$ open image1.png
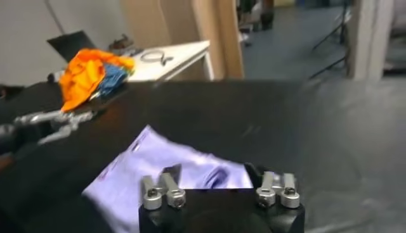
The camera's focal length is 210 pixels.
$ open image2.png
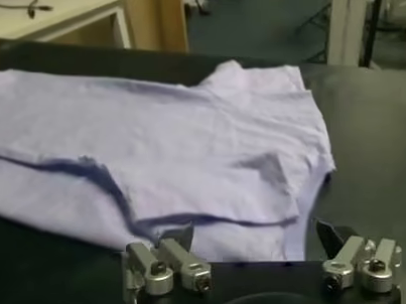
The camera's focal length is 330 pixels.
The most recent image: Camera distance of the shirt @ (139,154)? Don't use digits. Three hundred eighty-nine millimetres
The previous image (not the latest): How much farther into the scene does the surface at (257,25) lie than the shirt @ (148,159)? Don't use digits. Four thousand four hundred eighty-one millimetres
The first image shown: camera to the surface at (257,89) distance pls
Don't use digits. Five hundred eighty-one millimetres
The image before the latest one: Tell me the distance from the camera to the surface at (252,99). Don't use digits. Five hundred forty-two millimetres
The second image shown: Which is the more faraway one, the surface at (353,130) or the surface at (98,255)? The surface at (353,130)
